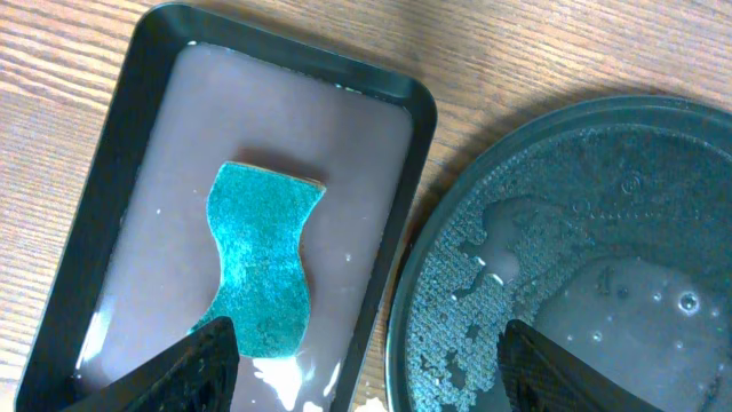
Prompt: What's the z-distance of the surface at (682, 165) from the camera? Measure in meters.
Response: The surface at (682, 165) sits about 0.275 meters away.

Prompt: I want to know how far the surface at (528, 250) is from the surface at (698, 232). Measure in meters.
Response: It's about 0.132 meters.

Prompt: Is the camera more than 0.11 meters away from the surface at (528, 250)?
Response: Yes

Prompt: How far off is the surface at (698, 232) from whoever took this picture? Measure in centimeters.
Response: Somewhere near 27.5 centimeters.

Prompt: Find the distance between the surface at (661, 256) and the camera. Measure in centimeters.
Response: I'd estimate 27.3 centimeters.

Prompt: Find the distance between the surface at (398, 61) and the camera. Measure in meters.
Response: Close to 0.268 meters.

